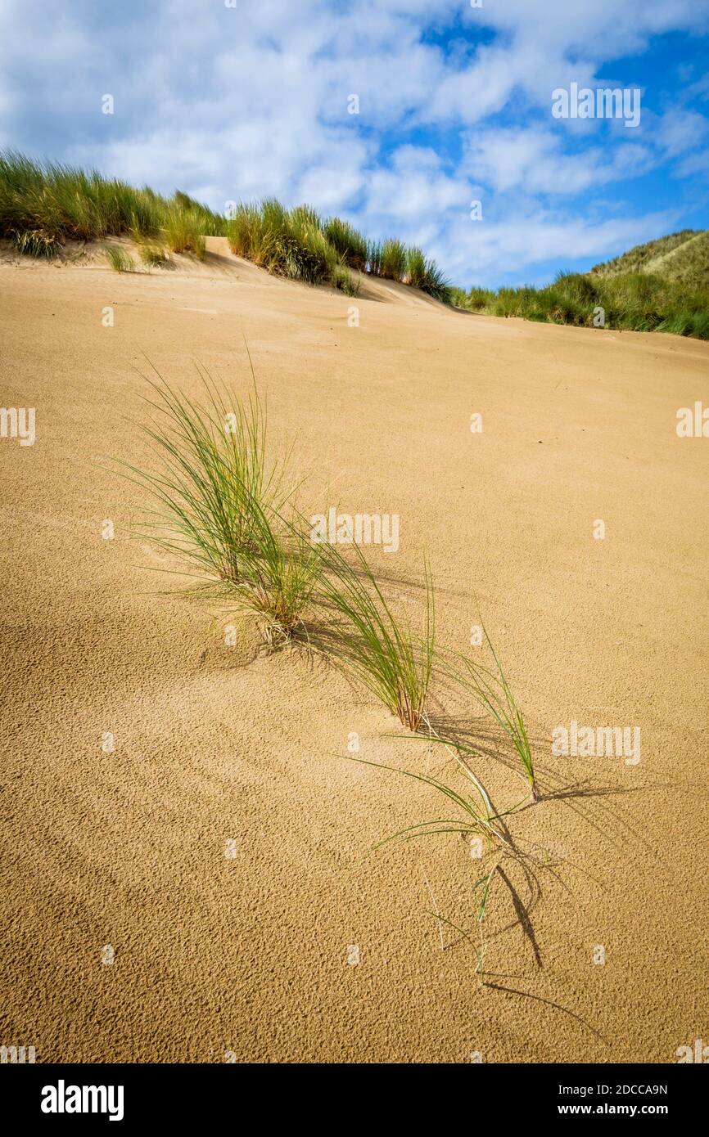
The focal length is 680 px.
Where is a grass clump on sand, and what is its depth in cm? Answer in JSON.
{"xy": [225, 505], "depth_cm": 154.6}
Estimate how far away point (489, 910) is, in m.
0.972
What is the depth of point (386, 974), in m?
0.908
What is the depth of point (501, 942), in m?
0.942
